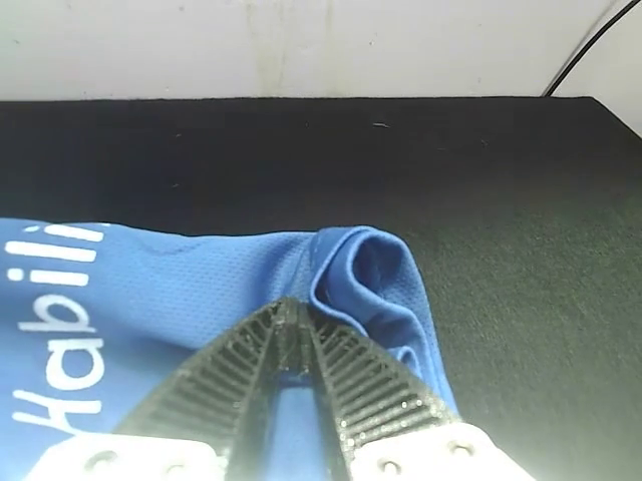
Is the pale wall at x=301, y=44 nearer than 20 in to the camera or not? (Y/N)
Y.
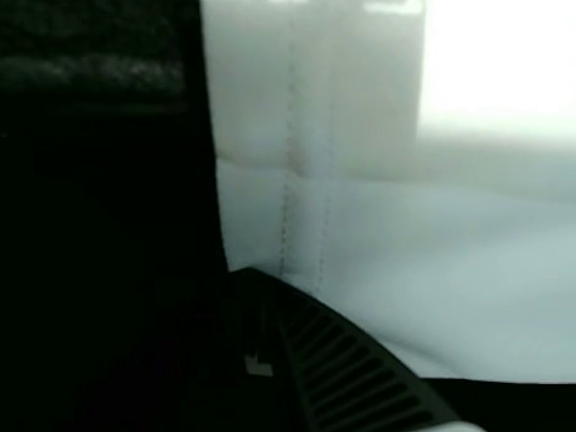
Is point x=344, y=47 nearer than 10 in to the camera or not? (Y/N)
Y.
